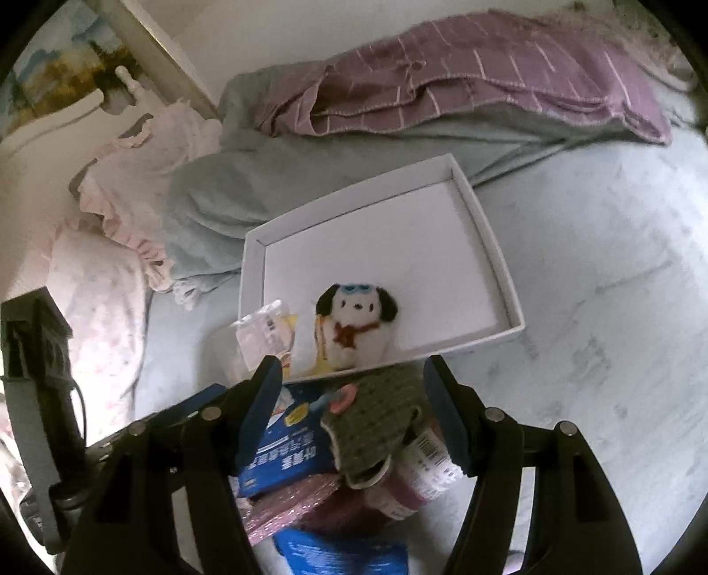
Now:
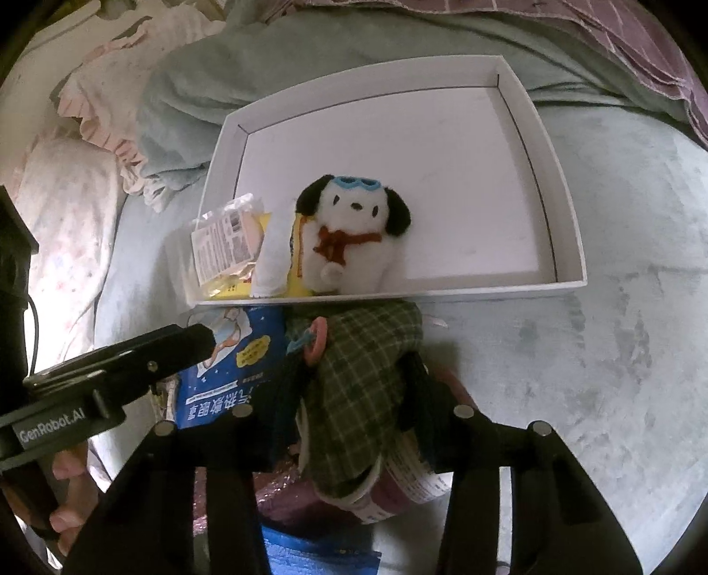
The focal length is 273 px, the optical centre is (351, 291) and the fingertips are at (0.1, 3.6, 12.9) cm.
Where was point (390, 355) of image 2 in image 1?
[394, 402]
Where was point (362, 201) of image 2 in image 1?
[361, 302]
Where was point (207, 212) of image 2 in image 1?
[246, 316]
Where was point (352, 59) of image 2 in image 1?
[338, 180]
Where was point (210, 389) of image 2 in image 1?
[267, 445]
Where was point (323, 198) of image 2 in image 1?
[334, 303]
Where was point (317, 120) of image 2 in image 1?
[319, 233]
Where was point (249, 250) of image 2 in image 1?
[285, 343]
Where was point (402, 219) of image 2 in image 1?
[391, 309]
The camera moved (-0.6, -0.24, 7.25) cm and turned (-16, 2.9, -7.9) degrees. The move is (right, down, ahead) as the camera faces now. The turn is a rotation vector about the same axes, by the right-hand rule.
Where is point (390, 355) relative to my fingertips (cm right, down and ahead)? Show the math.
Match in image 1: (394, 402)
Lens distortion: too large to triangulate
Depth ≈ 10.7 cm
Right of the camera = (x − centre x) × depth / focal length = (390 − 351) × 10.7 / 273 = 1.5 cm
Down from the camera = (y − centre y) × depth / focal length = (355 − 291) × 10.7 / 273 = 2.5 cm
Offset = (right, down, depth) − fingertips = (1.5, 2.5, 10.7) − (0.1, 3.6, 12.9) = (1.4, -1.1, -2.2) cm
Between the fingers? maybe
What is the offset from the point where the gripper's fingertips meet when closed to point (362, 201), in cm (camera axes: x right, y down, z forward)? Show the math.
Match in image 1: (361, 302)
Lens distortion: too large to triangulate
Depth ≈ 15.6 cm
Right of the camera ≈ 0.6 cm
Down from the camera ≈ -5.4 cm
Offset = (right, down, depth) − fingertips = (0.6, -5.4, 15.6) − (0.1, 3.6, 12.9) = (0.5, -9.0, 2.7) cm
Between the fingers? no
